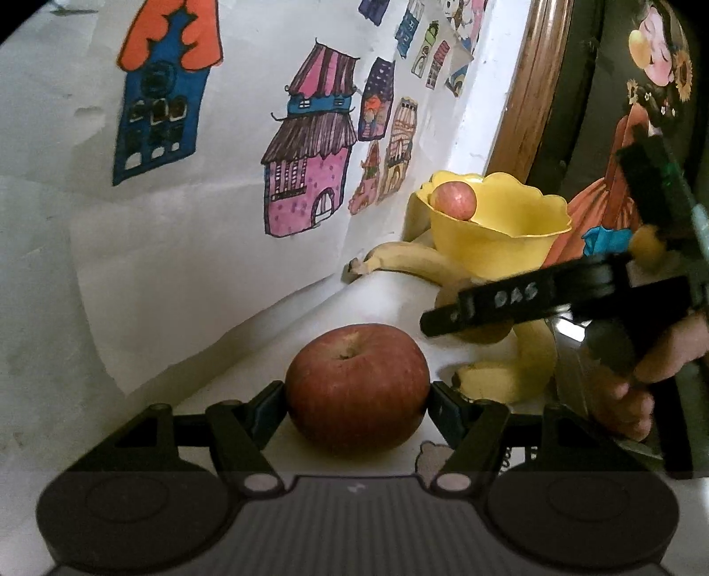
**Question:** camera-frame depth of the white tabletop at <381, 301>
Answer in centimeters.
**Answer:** 29.9

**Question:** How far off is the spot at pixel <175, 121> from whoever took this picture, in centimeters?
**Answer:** 8.9

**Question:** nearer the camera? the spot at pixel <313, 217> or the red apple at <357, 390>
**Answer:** red apple at <357, 390>

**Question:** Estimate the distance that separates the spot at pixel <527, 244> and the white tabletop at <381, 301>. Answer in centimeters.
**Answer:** 18.8

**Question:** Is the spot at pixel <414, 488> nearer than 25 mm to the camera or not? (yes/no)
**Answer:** No

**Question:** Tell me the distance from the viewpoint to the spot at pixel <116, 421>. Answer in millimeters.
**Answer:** 113

